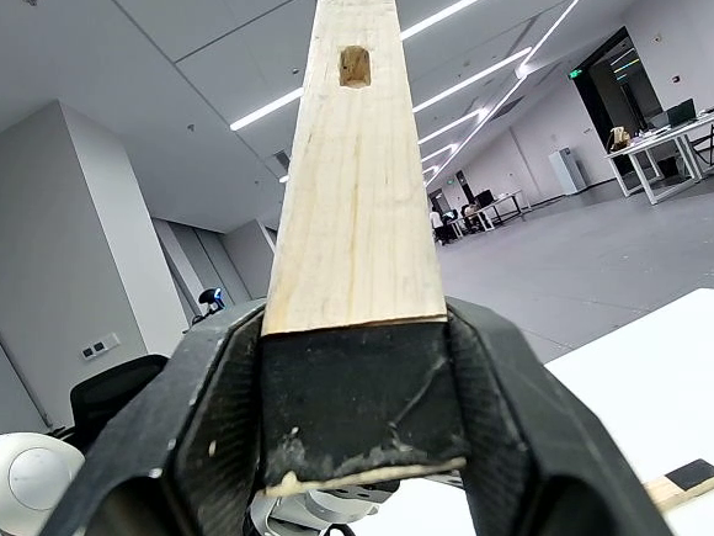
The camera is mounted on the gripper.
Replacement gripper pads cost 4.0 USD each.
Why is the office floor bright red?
The floor isn't red, it's grey.
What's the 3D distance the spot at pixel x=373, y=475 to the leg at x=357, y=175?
~0.072 m
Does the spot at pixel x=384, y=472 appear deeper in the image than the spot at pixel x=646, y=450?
Nope
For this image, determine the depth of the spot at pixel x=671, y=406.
~0.422 m
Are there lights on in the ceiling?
Yes, several long strip lights are lit on the ceiling.
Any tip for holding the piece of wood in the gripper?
Grip firmly on the black end
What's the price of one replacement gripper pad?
4.0 USD
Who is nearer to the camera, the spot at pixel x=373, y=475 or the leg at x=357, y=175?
The spot at pixel x=373, y=475
